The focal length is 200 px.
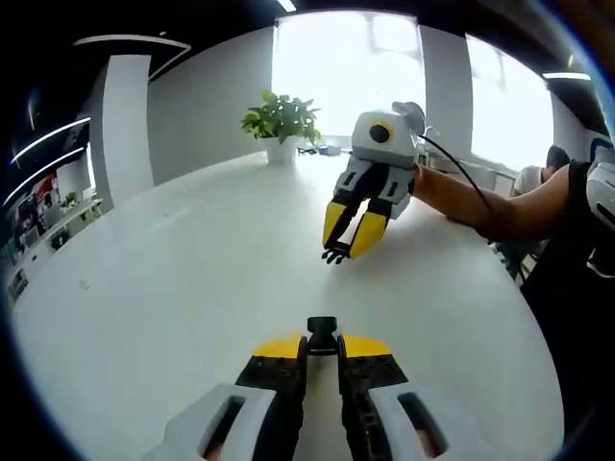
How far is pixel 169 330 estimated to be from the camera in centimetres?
12.9

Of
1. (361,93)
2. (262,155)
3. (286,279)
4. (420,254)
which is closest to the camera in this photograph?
(286,279)

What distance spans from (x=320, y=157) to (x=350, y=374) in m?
1.101

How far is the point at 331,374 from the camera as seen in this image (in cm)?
11.1

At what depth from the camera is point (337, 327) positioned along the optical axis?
14.4 cm

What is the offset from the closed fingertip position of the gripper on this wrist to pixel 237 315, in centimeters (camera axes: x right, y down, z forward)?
(-6.3, 1.1, 2.9)

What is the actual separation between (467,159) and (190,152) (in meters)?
3.634

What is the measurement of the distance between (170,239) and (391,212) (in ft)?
1.060

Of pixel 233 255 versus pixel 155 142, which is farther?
pixel 155 142

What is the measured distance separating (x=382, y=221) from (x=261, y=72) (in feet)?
8.698

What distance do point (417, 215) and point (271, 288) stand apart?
0.925ft

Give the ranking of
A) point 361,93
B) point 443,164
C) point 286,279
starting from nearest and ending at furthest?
point 286,279 < point 443,164 < point 361,93

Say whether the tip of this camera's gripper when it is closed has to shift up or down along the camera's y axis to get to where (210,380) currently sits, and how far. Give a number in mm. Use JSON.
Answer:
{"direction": "down", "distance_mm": 43}

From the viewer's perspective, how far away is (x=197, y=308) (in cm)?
15.6

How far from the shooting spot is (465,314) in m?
0.140

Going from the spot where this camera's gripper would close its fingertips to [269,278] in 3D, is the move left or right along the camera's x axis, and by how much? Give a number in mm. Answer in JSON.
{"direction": "left", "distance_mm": 44}

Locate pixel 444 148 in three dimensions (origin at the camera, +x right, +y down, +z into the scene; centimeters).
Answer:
(140.2, -102.5, 174.4)

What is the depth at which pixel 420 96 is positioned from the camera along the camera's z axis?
5.196 ft

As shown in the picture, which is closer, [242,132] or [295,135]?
[295,135]

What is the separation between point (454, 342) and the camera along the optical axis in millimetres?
118

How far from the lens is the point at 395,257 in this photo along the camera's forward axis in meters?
0.222

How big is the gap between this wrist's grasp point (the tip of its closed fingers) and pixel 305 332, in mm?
25

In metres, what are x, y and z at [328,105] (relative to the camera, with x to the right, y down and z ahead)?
(0.131, -1.544, 1.931)

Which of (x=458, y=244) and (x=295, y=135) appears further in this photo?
(x=295, y=135)

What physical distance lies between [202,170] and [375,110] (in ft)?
3.463

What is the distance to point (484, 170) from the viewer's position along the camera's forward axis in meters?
1.602

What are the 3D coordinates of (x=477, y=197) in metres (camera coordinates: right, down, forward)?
(0.277, -0.077, 0.266)
